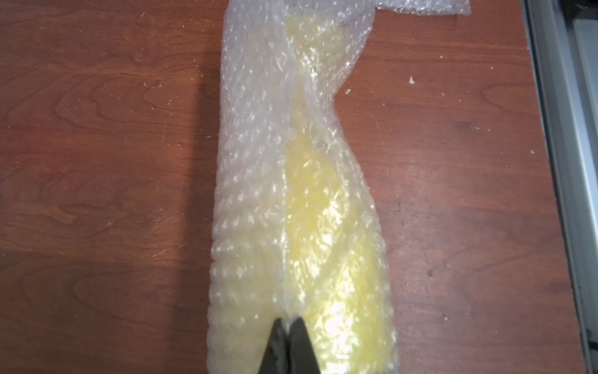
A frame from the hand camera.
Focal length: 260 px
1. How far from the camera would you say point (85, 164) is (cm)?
Around 20 centimeters
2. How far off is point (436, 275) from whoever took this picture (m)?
Around 0.19 meters
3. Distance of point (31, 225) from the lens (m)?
Around 0.19 meters
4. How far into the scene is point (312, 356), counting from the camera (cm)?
Around 8 centimeters
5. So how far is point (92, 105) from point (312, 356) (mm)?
Around 248 millimeters
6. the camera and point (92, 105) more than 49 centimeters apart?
No
